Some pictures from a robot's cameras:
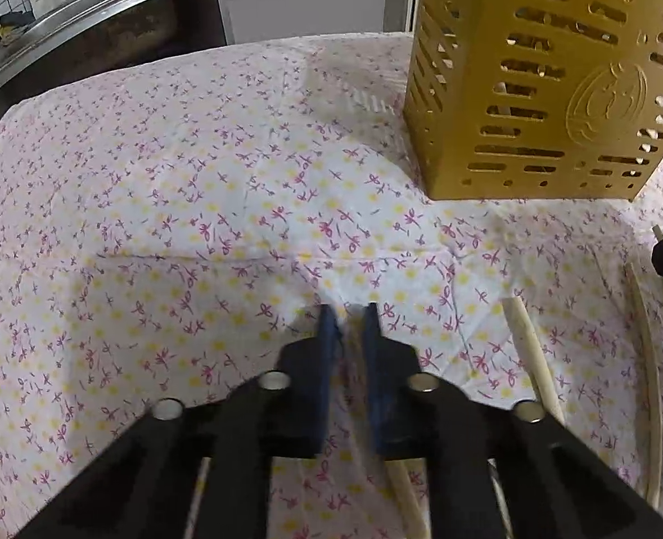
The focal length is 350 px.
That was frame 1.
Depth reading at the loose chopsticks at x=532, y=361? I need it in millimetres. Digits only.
117
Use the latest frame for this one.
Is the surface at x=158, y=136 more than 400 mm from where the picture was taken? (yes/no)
no
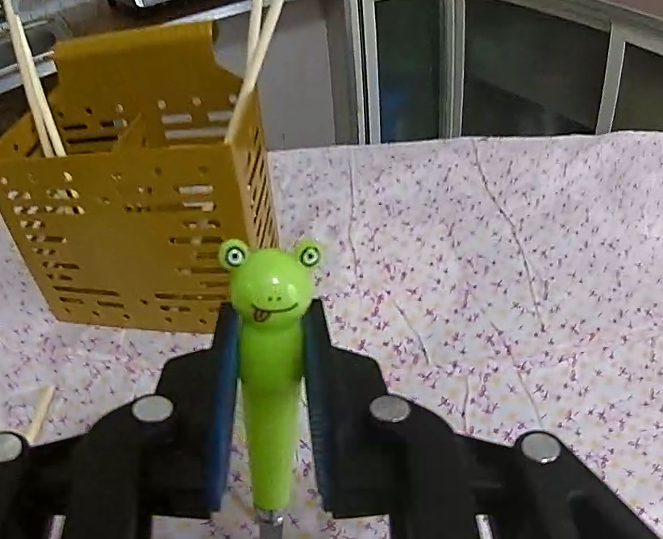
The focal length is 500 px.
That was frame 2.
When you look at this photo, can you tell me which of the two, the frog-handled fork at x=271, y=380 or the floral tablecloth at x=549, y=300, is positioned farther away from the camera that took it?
floral tablecloth
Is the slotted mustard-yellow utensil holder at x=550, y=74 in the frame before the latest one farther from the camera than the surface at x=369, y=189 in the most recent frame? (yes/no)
no
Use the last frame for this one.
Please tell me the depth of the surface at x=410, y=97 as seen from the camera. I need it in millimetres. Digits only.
1348
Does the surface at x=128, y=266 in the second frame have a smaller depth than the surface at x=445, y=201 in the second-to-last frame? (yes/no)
no
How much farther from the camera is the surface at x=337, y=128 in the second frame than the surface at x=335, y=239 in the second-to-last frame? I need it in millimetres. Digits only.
1187
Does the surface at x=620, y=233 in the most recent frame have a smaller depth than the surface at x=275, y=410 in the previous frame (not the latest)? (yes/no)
no
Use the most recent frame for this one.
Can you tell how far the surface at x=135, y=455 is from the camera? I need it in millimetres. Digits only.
65
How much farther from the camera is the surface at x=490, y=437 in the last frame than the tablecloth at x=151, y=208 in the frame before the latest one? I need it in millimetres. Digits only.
83
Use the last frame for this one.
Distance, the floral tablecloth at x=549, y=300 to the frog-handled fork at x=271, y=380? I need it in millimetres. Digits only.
240
